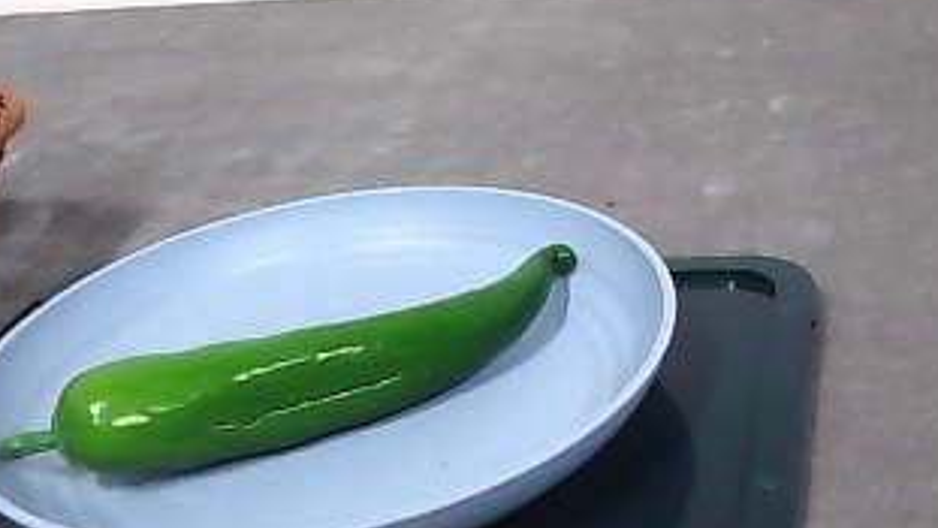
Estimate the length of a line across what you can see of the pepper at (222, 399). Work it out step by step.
True size ≈ 15.0 cm
Opposite edges: (3, 457), (531, 318)
Apparent size = sqrt((531 - 3)^2 + (457 - 318)^2) = 546 px
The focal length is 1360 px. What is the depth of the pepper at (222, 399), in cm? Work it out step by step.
Distance from the camera = focal length * true size / apparent size = 1360 * 15.0 / 546 = 37.4 cm
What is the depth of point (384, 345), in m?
0.38
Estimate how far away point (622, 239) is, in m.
0.41
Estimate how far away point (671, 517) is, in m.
0.33
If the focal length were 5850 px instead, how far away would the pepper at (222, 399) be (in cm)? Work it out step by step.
Distance from the camera = focal length * true size / apparent size = 5850 * 15.0 / 546 = 160.7 cm
